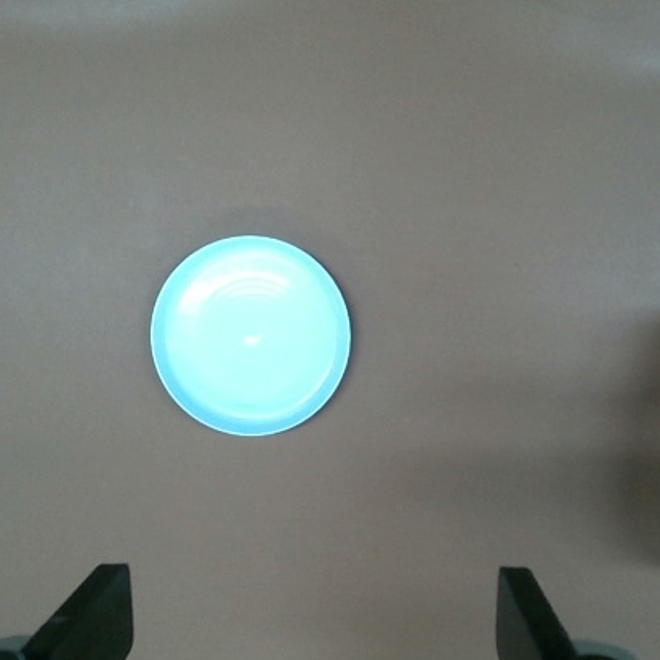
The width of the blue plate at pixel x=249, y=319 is 186 mm.
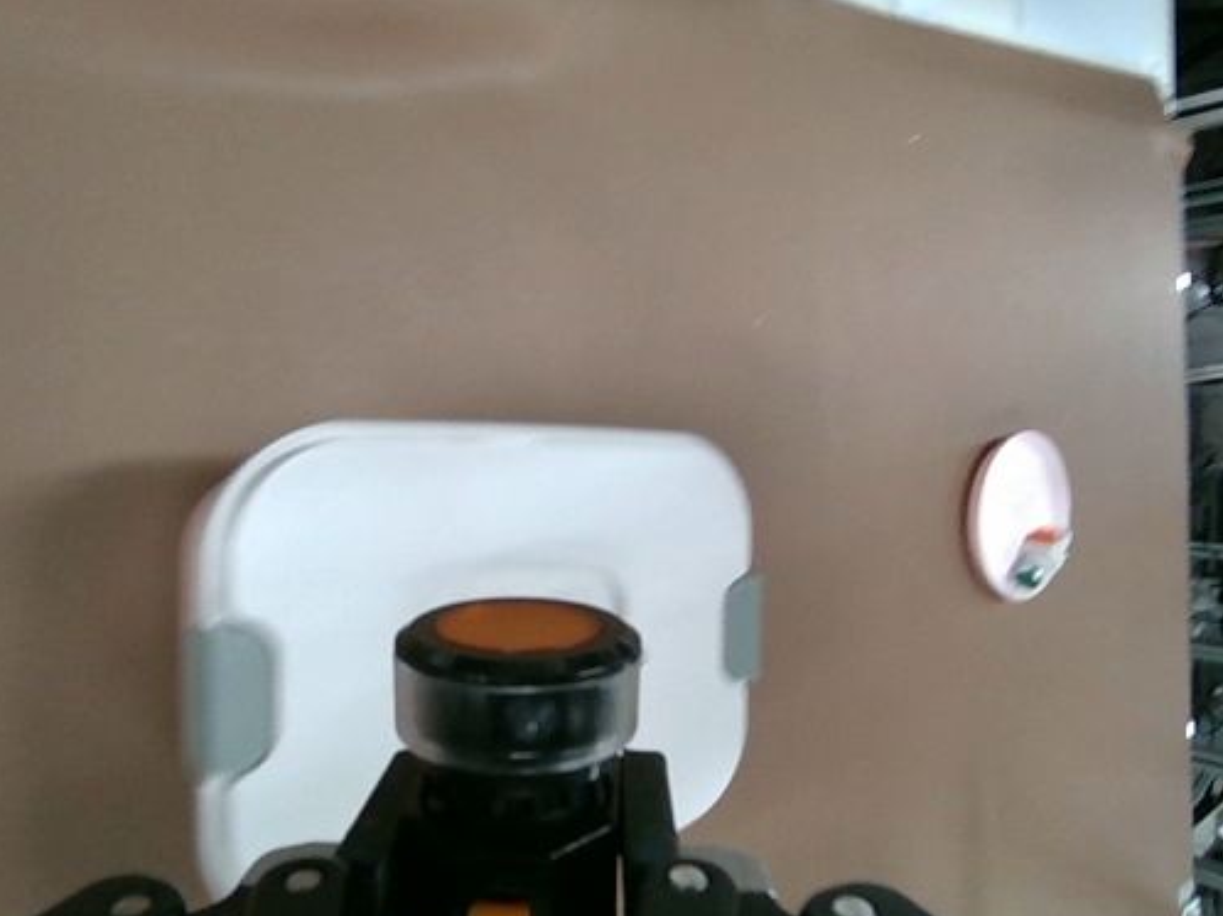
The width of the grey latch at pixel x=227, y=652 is 35 mm.
